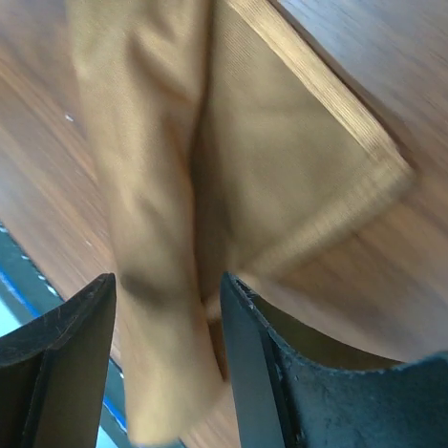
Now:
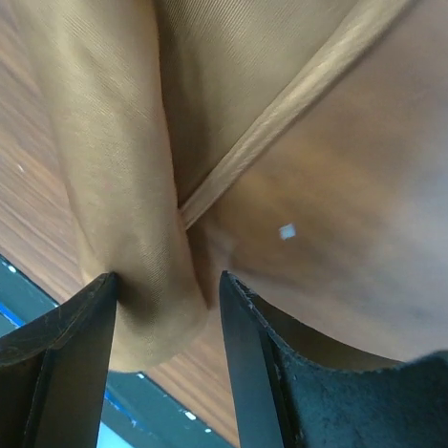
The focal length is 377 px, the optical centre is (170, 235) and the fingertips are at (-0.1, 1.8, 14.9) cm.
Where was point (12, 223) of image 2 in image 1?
[77, 280]
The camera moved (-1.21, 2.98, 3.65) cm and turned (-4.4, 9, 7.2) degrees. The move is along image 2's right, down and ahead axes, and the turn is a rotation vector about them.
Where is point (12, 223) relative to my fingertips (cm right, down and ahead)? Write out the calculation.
Match in image 1: (77, 280)
Lens distortion: small
Without the rotation = (77, 280) rotated by (4.4, -9, -7.2) degrees = (17, 268)
Parallax in y = 268 - 223 = 45 px
Pixels from centre = 268 - 235 = 33 px
Depth = (focal length * move down - pixels from centre * move ahead) / parallax = (377 * 2.98 - 33 * 3.65) / 45 = (1123.46 - 120.45) / 45 = 1003.01 / 45 = 22.3 cm
Right of the camera = (x - centre x) * depth / focal length = (12 - 170) * 22.3 / 377 = -9.3 cm
Down from the camera = (y - centre y) * depth / focal length = (223 - 235) * 22.3 / 377 = -0.7 cm
Offset = (right, down, depth) - fingertips = (-9.3, -0.7, 22.3) - (-0.1, 1.8, 14.9) = (-9.2, -2.5, 7.4) cm
Between the fingers? no
